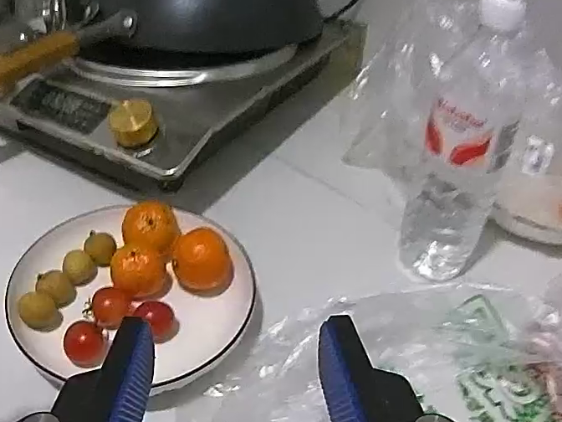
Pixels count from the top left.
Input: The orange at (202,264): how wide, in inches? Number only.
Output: 1.6
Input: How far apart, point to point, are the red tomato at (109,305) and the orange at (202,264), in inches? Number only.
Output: 2.8
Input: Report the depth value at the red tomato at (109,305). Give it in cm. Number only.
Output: 33.6
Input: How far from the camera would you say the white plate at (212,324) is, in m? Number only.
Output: 0.350
